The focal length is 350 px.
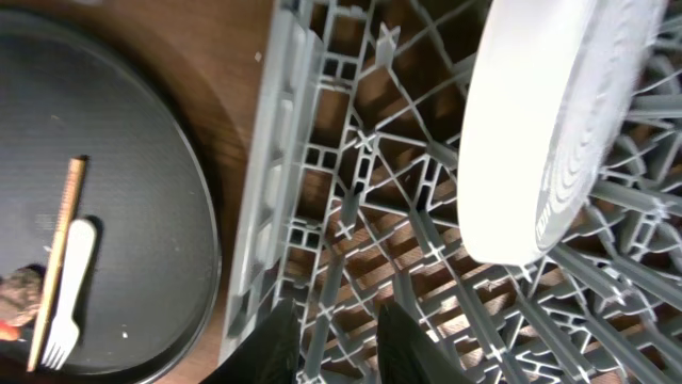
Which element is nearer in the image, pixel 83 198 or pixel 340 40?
pixel 340 40

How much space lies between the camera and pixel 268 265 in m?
0.243

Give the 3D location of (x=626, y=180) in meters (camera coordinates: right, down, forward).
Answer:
(0.208, -0.008, 0.247)

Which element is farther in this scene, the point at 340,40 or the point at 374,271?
the point at 374,271

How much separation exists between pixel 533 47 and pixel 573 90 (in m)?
0.036

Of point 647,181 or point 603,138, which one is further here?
point 647,181

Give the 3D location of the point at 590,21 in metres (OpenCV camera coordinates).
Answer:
(0.081, -0.054, 0.110)

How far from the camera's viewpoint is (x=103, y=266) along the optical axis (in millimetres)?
328

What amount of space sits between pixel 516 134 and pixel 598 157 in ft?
0.458

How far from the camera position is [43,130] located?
30.4cm

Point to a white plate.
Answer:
[544, 127]

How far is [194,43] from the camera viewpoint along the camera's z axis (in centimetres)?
28.1

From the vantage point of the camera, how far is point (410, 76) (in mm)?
257

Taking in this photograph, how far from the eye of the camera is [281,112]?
0.200m

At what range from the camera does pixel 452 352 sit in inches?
11.63

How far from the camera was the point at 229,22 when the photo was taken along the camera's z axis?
27.5 centimetres

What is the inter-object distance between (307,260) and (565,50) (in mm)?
238

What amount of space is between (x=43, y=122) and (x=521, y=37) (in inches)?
14.73
